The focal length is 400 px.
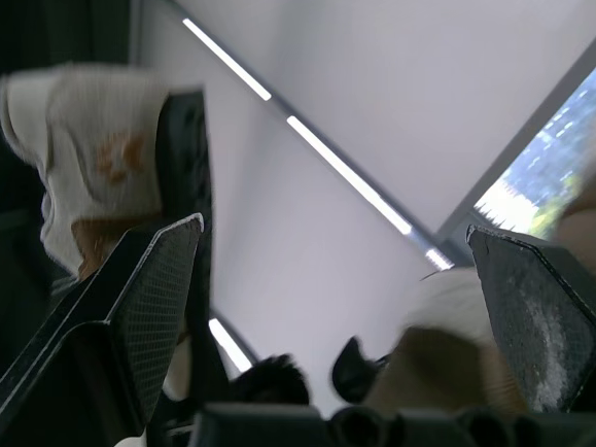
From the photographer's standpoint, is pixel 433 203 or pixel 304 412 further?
pixel 433 203

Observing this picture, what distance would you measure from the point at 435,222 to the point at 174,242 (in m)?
0.97

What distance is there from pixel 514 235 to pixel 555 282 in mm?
21

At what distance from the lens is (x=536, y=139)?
0.83 meters

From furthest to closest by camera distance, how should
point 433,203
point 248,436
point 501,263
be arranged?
1. point 433,203
2. point 501,263
3. point 248,436

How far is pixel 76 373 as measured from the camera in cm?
6.1

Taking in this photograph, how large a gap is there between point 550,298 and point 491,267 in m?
0.02

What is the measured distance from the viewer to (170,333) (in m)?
0.09

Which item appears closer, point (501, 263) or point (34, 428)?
point (34, 428)

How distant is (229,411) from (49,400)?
27mm

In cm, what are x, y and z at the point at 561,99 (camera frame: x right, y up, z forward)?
(51.2, 24.1, 75.3)

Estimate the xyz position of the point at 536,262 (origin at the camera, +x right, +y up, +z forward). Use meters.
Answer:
(0.046, -0.007, 0.075)

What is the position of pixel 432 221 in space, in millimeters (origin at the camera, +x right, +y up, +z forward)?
(336, 3, 993)

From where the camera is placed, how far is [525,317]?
3.11 inches

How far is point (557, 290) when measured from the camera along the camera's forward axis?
69 millimetres

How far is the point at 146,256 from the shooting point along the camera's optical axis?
0.243 ft

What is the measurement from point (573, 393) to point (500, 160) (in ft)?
2.96

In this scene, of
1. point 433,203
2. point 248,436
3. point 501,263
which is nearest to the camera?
point 248,436

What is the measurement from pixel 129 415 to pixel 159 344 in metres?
0.01

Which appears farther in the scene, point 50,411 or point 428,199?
point 428,199

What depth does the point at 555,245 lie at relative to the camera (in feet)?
0.26

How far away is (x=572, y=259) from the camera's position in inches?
2.89

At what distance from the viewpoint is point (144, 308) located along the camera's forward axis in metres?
0.07
